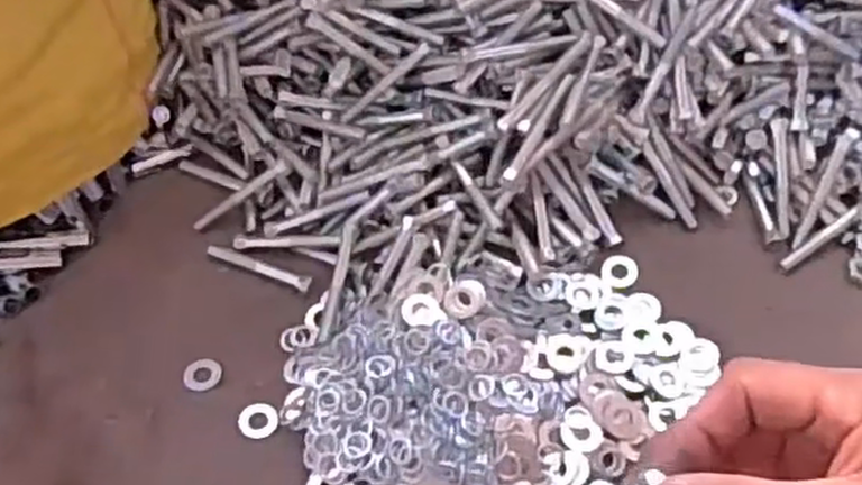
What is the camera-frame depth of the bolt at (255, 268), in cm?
41.5
